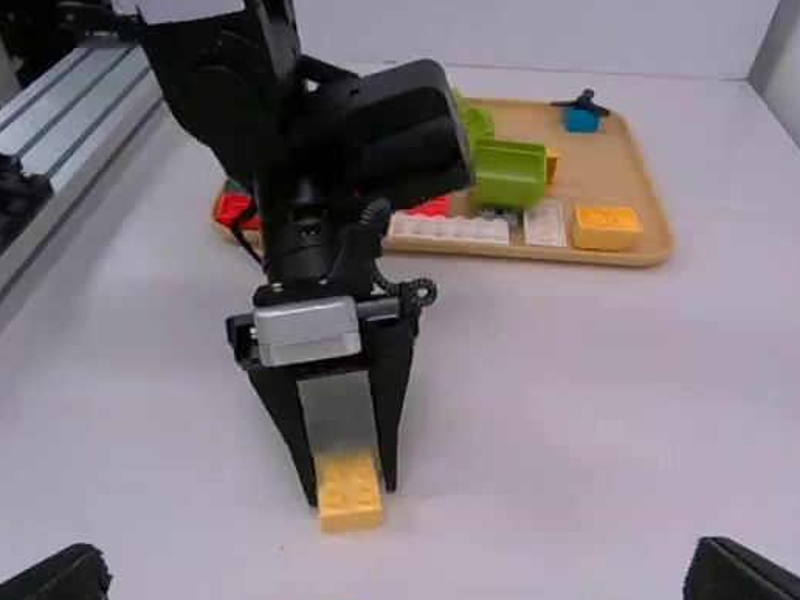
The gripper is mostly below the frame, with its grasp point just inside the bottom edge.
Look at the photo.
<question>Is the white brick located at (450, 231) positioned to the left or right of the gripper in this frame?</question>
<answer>Right</answer>
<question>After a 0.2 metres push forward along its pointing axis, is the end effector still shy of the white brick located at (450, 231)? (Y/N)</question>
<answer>Y</answer>
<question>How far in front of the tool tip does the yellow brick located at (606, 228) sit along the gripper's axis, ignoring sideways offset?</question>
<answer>0.399 metres</answer>
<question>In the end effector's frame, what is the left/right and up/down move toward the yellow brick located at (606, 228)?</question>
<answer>0.161 metres to the right, 0.047 metres down</answer>
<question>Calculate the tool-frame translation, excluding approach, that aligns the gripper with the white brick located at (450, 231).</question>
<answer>0.040 metres to the right, 0.052 metres down</answer>
